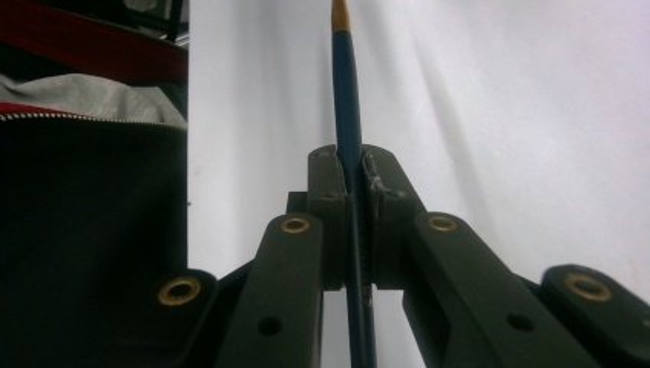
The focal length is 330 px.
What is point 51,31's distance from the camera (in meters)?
0.277

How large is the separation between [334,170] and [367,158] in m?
0.014

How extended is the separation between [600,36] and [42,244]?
29.7 cm

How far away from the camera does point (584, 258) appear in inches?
5.44

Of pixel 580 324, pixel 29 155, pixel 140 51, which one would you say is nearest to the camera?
pixel 580 324

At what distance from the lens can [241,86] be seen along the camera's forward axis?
0.222 metres

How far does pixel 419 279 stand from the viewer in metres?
0.071

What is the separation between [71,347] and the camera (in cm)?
14.7

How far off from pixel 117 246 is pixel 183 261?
35 mm

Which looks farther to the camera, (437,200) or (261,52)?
(261,52)

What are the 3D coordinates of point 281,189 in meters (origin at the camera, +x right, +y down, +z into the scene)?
(-0.024, 0.003, 0.187)

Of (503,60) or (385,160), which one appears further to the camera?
(503,60)

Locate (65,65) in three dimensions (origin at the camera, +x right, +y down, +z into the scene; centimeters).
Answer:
(-21.9, -10.0, 27.9)

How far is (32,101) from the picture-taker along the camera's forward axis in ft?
0.853

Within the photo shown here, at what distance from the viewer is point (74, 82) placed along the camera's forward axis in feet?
0.842

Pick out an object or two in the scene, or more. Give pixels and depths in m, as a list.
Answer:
- pen (347, 98): 0.099 m

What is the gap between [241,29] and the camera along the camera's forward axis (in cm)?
24.1

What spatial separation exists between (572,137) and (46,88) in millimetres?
356
